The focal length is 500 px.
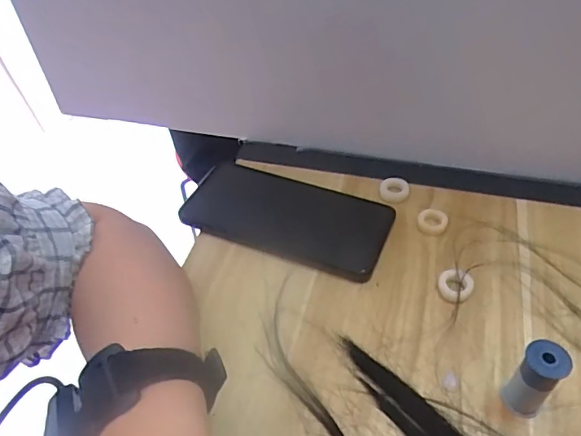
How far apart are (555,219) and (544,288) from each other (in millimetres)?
75

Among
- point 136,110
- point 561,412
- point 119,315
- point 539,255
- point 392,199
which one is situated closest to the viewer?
point 561,412

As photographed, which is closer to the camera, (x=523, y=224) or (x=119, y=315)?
(x=119, y=315)

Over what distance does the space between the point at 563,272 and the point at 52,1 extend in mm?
434

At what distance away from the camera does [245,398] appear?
30.2 cm

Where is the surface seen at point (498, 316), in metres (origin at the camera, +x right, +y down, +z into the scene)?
(0.135, 0.063, 0.324)

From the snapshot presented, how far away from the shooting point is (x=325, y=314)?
34.3cm

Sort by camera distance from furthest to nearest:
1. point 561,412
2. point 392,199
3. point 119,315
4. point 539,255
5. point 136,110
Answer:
point 136,110
point 392,199
point 539,255
point 119,315
point 561,412

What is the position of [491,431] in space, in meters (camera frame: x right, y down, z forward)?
(0.113, 0.120, 0.281)

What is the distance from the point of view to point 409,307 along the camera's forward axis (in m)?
0.336

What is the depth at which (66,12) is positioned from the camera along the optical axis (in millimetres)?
391

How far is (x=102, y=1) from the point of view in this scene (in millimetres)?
339

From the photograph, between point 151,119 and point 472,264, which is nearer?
point 472,264

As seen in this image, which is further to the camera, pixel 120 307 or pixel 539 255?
pixel 539 255

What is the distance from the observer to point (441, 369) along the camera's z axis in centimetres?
30.5

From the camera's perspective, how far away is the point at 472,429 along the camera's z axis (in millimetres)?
282

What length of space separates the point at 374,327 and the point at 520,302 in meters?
0.100

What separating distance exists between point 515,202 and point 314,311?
0.192 metres

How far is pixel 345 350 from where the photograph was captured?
12.69 inches

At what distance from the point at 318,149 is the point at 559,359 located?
26.5cm

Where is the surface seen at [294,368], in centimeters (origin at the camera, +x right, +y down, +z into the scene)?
(0.3, 9.5, 31.6)

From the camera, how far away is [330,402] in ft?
0.976

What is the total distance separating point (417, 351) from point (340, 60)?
7.27 inches
